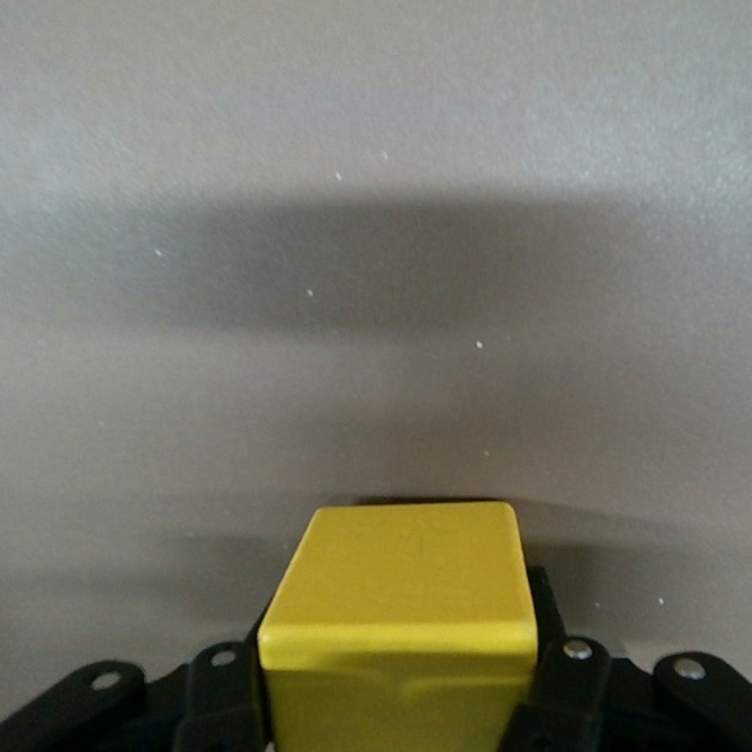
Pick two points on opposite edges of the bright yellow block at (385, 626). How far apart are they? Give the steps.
Real size: about 5.2 cm
Edge pixels: (260, 626), (535, 626)
Apparent size = 535 - 260 = 275 px
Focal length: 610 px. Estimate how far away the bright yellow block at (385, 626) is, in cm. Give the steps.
Depth = focal length * real size / apparent size = 610 * 5.2 / 275 = 11.5 cm
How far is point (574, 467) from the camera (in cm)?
15.7
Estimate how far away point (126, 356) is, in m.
0.16
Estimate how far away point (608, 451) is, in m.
0.15
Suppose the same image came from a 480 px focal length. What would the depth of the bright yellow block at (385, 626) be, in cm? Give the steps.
Depth = focal length * real size / apparent size = 480 * 5.2 / 275 = 9.1 cm
